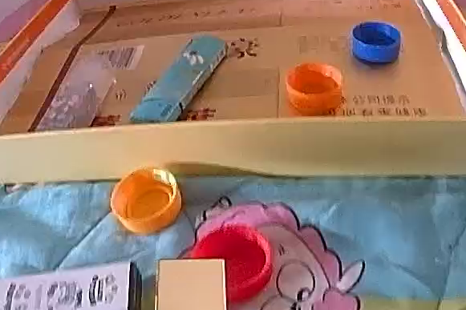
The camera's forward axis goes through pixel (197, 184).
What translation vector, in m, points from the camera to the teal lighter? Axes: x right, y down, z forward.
[-0.015, -0.057, 0.260]
